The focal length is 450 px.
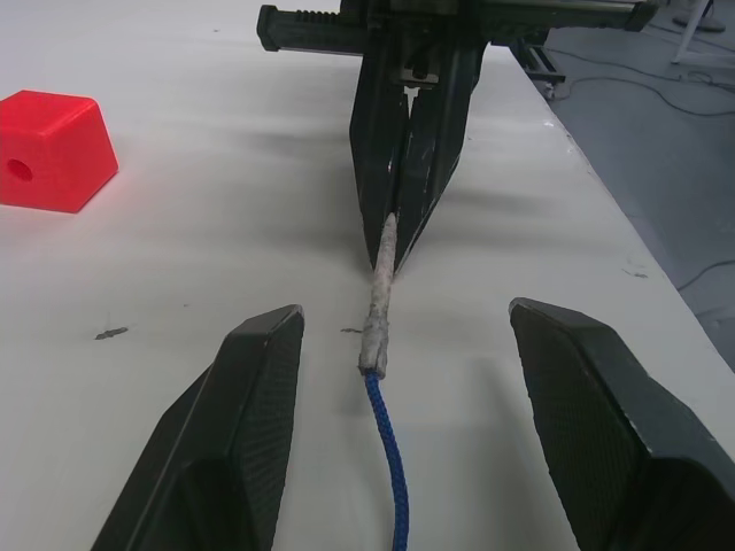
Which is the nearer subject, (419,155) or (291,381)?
(291,381)

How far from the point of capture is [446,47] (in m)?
0.13

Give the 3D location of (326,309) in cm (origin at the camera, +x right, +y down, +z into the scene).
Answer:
(-1.1, 1.0, 12.4)

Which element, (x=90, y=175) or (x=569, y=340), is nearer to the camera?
(x=569, y=340)

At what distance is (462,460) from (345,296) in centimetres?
5.3

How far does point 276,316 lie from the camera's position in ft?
0.28

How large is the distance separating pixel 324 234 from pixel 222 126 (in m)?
0.09

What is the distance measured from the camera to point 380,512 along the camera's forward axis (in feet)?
0.29

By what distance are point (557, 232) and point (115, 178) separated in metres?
0.16

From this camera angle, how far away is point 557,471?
7.5 cm

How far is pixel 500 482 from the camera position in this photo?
93 millimetres

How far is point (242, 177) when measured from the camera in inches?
6.77

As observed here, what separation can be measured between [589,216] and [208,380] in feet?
0.50

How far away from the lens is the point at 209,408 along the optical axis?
0.203ft

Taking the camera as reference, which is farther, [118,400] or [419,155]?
[419,155]

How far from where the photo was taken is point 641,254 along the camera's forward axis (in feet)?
0.51

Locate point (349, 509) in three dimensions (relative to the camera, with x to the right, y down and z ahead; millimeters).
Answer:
(-3, 47, 89)

